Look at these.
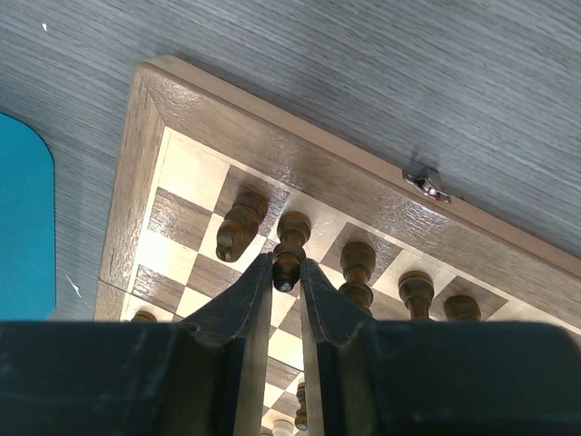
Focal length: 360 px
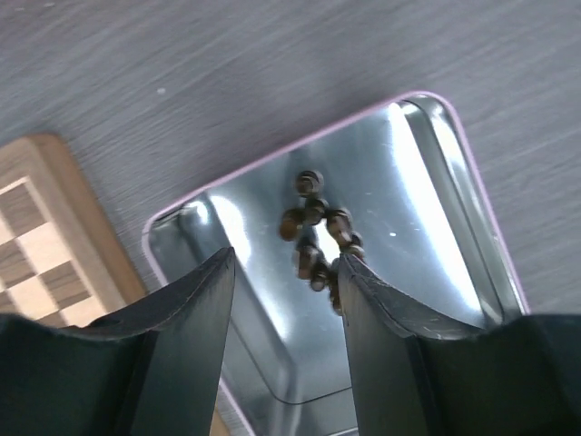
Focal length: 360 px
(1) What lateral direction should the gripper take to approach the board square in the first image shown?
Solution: left
